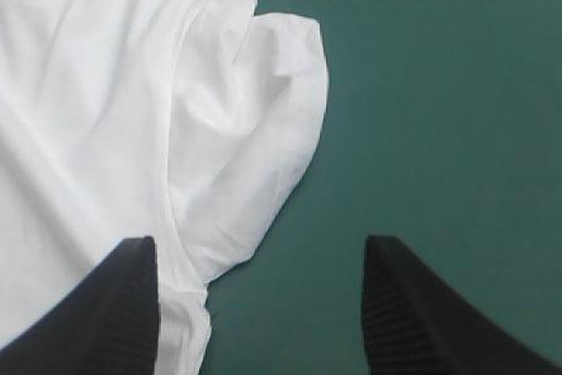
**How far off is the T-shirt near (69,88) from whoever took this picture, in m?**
approximately 0.424 m

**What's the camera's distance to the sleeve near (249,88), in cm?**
approximately 42.6 cm

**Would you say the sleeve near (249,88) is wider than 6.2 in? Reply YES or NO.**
NO

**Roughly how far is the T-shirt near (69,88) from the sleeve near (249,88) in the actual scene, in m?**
approximately 0.122 m

